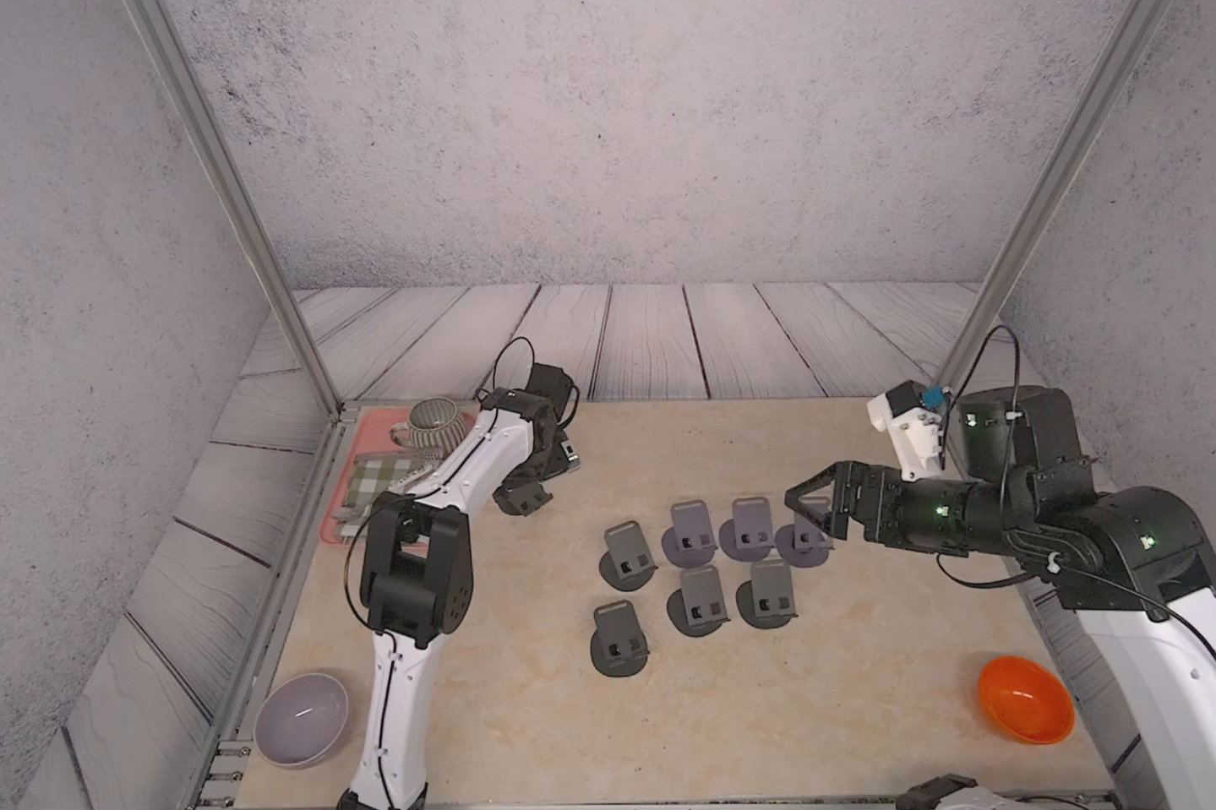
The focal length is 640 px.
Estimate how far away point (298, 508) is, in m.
1.138
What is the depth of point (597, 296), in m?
1.101
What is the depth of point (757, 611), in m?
0.901
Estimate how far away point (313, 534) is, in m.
1.066
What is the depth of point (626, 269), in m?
1.066
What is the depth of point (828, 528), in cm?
53.7
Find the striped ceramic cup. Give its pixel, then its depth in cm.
(430, 423), 118.0 cm
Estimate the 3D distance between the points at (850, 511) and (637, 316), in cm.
67.8
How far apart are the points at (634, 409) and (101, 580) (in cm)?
84.8
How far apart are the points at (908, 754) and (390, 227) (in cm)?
105.2
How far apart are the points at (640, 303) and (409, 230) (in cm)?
39.6
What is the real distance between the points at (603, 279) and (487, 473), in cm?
53.7
